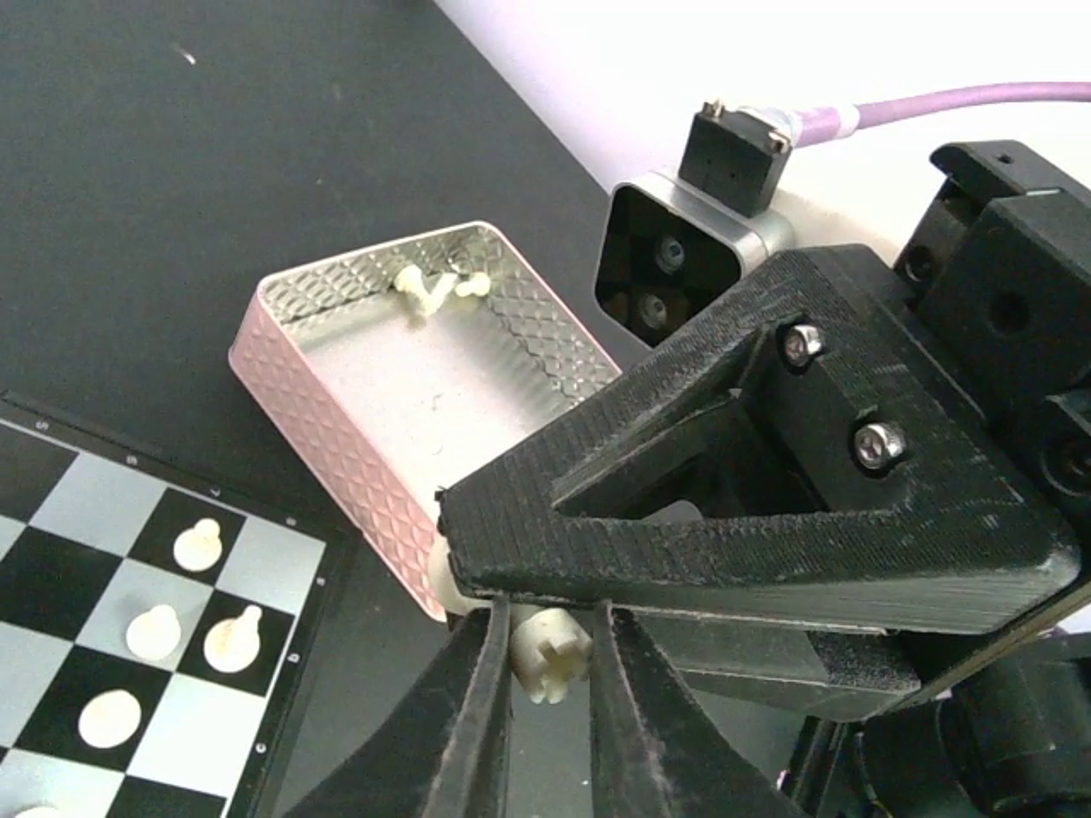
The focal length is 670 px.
Seen from the camera, of the tray and the toppled pawn seen at <232, 643> the further one is the tray.
Measured across, the toppled pawn seen at <232, 643> comes to 1.7 cm.
